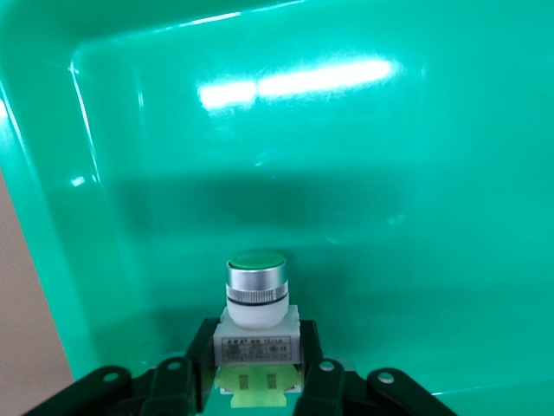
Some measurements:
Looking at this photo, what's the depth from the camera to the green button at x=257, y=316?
Roughly 0.143m from the viewpoint.
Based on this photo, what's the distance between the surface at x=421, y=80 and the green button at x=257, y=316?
About 0.130m.
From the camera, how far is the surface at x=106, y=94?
Roughly 0.156m from the viewpoint.
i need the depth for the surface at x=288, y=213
It's 0.169m away.
